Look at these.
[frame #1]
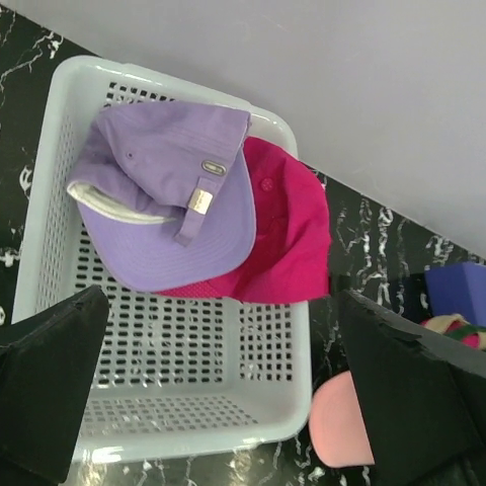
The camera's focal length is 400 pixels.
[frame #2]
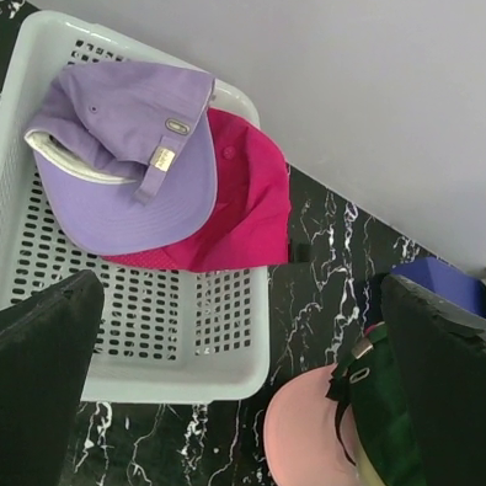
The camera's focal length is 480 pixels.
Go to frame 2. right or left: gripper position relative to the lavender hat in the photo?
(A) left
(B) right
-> B
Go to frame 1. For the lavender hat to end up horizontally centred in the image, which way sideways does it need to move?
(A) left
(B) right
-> B
